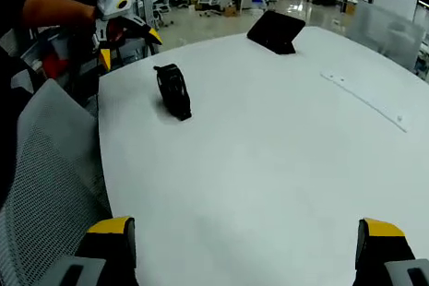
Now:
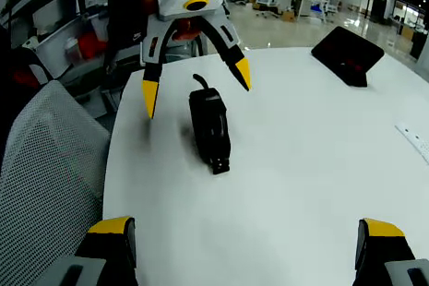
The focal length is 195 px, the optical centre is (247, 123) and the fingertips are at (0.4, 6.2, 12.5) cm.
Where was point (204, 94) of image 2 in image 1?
[165, 68]
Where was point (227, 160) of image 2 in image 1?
[189, 110]
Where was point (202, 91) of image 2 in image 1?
[164, 67]
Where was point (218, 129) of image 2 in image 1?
[179, 87]
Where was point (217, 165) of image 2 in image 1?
[182, 115]
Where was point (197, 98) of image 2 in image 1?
[164, 70]
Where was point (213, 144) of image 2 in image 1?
[177, 98]
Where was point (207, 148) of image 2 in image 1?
[173, 102]
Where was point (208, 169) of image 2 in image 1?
[177, 119]
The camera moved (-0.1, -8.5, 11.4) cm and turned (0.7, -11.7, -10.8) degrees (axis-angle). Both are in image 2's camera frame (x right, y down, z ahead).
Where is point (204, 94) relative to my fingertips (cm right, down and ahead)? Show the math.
In image 1: (165, 68)
Lens distortion: too large to triangulate
Depth ≈ 26.0 cm
Right of the camera = (x - centre x) · depth / focal length = (204 - 247) · 26.0 / 195 = -5.7 cm
Down from the camera = (y - centre y) · depth / focal length = (94 - 123) · 26.0 / 195 = -3.9 cm
From the fingertips = (right, down, depth) - fingertips = (-5.7, -3.9, 26.0) - (0.4, 6.2, 12.5) = (-6.1, -10.1, 13.5) cm
Between the fingers? no
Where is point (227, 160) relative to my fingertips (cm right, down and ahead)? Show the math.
In image 1: (189, 110)
Lens distortion: small
Without the rotation = (189, 110) rotated by (-0.7, 11.7, 10.8) degrees = (233, 106)
Shift in y = 106 - 160 = -54 px
Pixels from centre = 106 - 123 = -17 px
Depth = (focal length · move down - pixels from centre · move ahead) / shift = (195 · (-8.5) - (-17) · 11.4) / (-54) = (-1657.5 - (-193.8)) / (-54) = -1463.7 / (-54) = 27.1 cm
Right of the camera = (x - centre x) · depth / focal length = (227 - 247) · 27.1 / 195 = -2.8 cm
Down from the camera = (y - centre y) · depth / focal length = (160 - 123) · 27.1 / 195 = 5.1 cm
From the fingertips = (right, down, depth) - fingertips = (-2.8, 5.1, 27.1) - (0.4, 6.2, 12.5) = (-3.2, -1.1, 14.6) cm
Between the fingers? no
